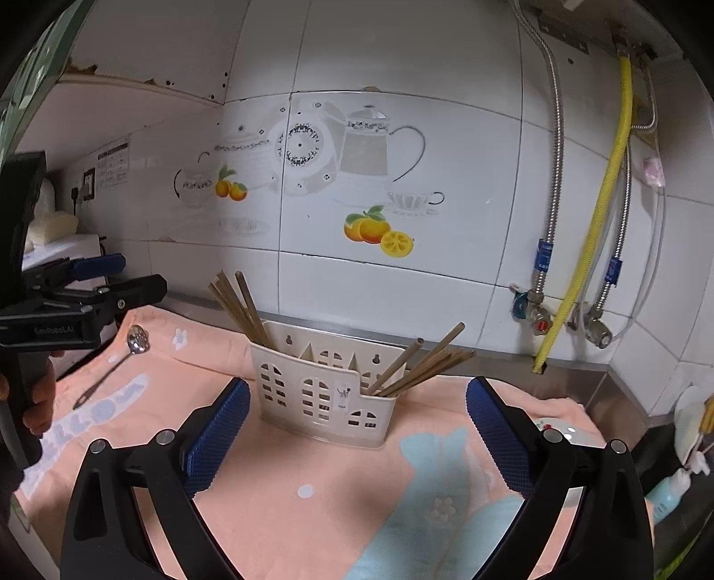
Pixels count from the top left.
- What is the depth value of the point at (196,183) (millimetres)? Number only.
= 382
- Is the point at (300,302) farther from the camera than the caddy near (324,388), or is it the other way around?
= point at (300,302)
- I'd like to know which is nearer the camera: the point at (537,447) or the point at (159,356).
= point at (537,447)
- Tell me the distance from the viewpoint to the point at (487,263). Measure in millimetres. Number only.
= 356
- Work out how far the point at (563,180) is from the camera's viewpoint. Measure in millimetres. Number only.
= 282
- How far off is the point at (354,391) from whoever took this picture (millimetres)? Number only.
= 305
